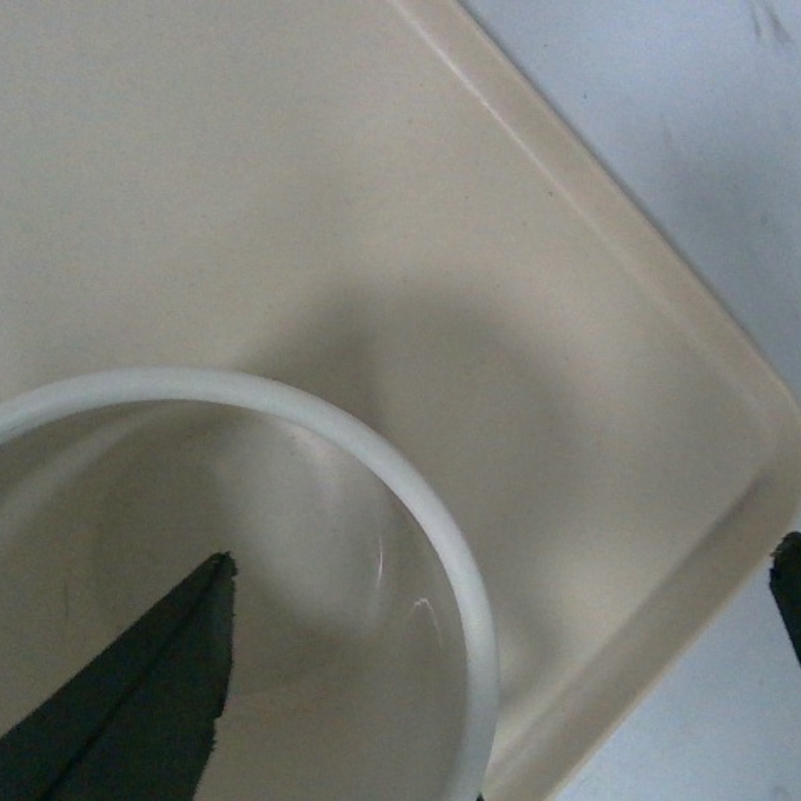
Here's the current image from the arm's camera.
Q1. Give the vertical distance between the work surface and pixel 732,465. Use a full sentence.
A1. Relative to the work surface, the height of pixel 732,465 is 0 mm.

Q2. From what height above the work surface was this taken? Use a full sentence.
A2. The lens's height over the work surface is 185 mm.

